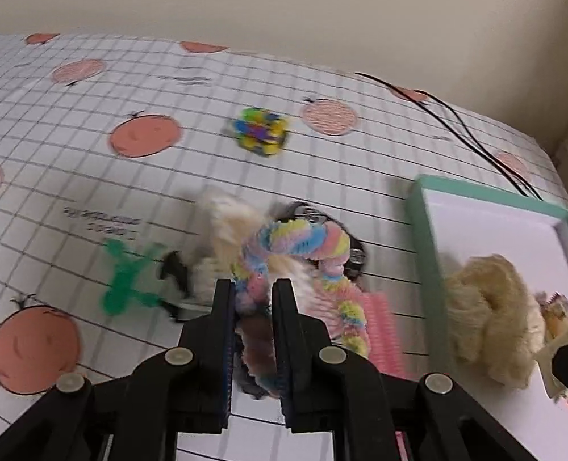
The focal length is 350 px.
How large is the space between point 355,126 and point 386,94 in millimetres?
107

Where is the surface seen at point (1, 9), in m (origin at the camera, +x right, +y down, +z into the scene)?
(-0.537, -0.419, 0.401)

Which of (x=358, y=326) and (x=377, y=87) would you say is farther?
(x=377, y=87)

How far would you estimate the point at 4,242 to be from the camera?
20.7 centimetres

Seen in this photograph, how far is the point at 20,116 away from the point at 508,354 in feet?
1.64

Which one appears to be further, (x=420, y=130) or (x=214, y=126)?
(x=420, y=130)

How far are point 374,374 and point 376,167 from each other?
28.0 cm

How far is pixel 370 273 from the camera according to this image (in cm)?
25.6

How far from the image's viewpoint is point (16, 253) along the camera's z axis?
206mm

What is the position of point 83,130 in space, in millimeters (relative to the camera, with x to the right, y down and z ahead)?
(-197, -97, 293)

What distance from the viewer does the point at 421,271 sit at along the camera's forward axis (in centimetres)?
25.9

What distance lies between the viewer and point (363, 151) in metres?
0.34

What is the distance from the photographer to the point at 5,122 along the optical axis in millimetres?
282

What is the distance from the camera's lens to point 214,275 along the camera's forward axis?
0.18m

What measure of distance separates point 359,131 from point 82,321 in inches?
12.46

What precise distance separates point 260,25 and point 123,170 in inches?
12.30

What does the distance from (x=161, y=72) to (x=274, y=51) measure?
7.12 inches

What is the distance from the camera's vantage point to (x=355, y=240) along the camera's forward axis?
0.25 m

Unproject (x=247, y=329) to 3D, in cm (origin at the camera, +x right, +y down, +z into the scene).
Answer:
(-1.3, 3.6, 12.3)

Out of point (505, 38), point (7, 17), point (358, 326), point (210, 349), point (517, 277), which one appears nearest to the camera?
point (210, 349)

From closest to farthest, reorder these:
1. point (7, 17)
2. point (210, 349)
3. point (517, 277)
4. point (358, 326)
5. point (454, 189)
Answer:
point (210, 349), point (358, 326), point (517, 277), point (454, 189), point (7, 17)

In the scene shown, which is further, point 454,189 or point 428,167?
point 428,167

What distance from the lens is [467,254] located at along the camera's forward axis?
281 mm
